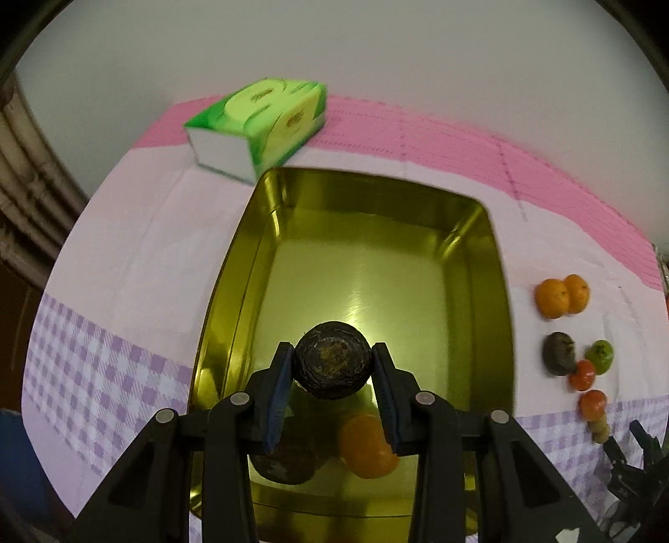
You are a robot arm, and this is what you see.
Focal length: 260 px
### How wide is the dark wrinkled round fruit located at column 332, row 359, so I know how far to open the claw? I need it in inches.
1.4in

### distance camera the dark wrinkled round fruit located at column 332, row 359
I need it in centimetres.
10.6cm

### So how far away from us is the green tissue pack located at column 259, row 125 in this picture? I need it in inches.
7.2in

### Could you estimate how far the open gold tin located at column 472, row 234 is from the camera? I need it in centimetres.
19.0cm

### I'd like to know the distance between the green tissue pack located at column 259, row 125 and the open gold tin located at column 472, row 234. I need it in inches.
8.0in

